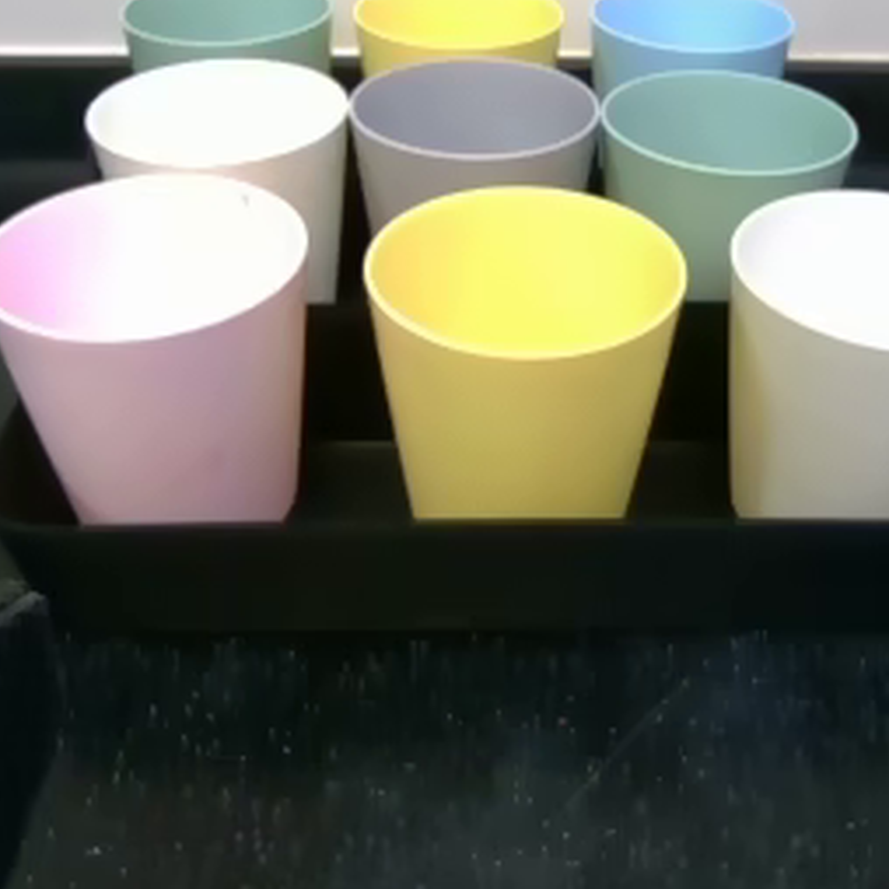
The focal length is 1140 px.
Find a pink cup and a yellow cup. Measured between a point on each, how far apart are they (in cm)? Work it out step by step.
Pink cup: pixel (134, 281), depth ≈ 29.8 cm
Yellow cup: pixel (526, 274), depth ≈ 31.3 cm
Gap in the image plane ≈ 10.3 cm
Depth gap = 31.3 - 29.8 = 1.5 cm
Total distance = √(gap in the image plane² + depth gap²) = √(10.3² + 1.5²) = 10.4 cm
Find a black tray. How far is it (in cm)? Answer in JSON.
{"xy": [344, 568], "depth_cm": 28.1}
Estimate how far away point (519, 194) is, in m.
0.302
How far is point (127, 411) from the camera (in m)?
0.254
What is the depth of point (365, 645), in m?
0.294
